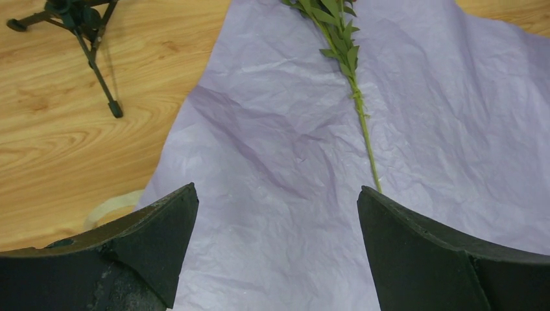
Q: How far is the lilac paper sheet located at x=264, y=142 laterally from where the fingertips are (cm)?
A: 1.8 centimeters left
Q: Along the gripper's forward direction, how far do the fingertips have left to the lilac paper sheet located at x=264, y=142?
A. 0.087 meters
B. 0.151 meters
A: B
